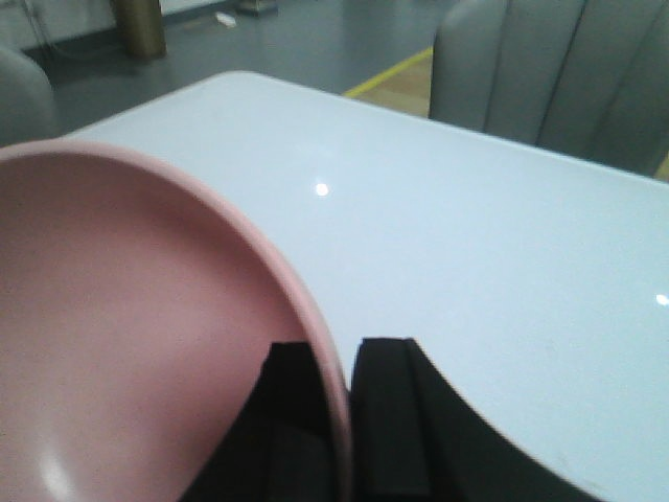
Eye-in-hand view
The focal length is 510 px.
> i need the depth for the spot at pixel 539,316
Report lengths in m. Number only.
0.425
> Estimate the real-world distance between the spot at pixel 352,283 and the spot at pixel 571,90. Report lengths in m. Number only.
0.779
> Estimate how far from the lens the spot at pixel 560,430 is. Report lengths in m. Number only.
0.343
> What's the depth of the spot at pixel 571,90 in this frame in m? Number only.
1.005
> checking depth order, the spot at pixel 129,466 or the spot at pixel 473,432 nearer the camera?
spot at pixel 473,432
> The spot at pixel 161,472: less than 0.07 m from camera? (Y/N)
N
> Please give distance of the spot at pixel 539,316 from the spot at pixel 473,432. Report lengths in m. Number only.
0.375
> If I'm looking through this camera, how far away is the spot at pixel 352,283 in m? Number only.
0.455
